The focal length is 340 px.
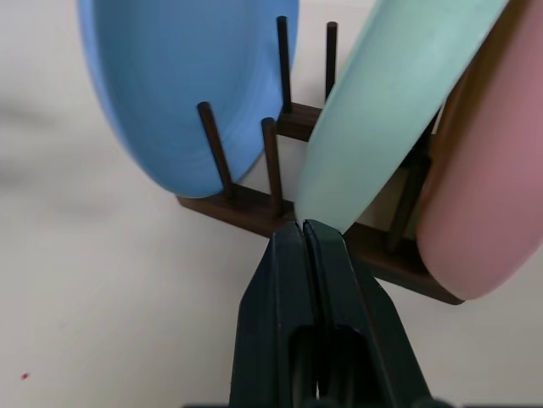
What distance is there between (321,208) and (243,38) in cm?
18.9

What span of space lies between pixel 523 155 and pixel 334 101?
0.176ft

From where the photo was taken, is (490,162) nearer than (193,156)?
Yes

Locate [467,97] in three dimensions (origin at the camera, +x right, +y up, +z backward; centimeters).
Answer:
(6.6, 3.6, -11.0)

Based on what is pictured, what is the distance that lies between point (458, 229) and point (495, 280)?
0.072ft

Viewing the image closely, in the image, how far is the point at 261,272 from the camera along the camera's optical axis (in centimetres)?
7.5

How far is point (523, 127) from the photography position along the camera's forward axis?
3.39 inches

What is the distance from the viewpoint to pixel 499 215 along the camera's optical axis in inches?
3.95

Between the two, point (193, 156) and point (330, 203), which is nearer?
point (330, 203)

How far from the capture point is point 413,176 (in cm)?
16.1

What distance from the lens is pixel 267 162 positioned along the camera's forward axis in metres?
0.198

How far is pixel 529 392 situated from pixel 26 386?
0.271 m

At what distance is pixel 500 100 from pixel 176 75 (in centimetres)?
16.3

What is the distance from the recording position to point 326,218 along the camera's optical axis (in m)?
0.112

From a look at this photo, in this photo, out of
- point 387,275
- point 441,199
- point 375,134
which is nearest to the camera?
point 375,134

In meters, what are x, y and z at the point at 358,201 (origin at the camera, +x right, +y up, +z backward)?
(0.029, 0.002, -0.105)

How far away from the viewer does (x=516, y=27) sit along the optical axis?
3.20 inches

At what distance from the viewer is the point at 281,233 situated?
0.085m

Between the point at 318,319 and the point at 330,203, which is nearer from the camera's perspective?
the point at 318,319

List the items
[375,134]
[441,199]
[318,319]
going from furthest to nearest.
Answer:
[441,199], [375,134], [318,319]

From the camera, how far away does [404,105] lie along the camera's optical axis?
3.52 inches

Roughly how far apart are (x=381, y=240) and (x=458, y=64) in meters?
0.145

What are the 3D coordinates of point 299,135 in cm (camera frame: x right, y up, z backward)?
(2.6, 5.8, -27.9)
